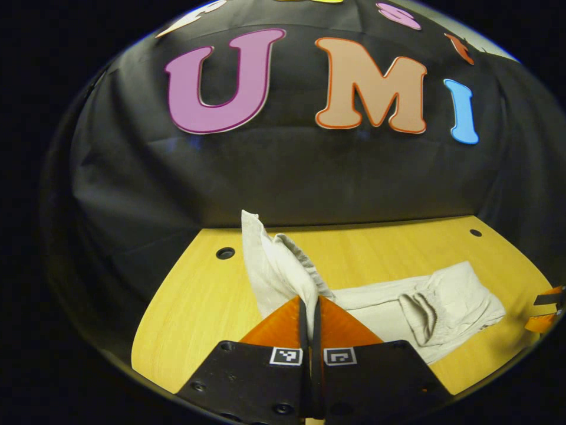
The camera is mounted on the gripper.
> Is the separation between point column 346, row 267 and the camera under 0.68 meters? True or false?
true
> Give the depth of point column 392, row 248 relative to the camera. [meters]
Approximately 0.419 meters.
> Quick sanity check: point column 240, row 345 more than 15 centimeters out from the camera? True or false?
false
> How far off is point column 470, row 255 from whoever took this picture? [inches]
Maybe 12.6 inches.
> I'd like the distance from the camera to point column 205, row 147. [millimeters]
Close to 419 millimeters.
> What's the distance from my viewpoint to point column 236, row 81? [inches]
It's 12.7 inches away.
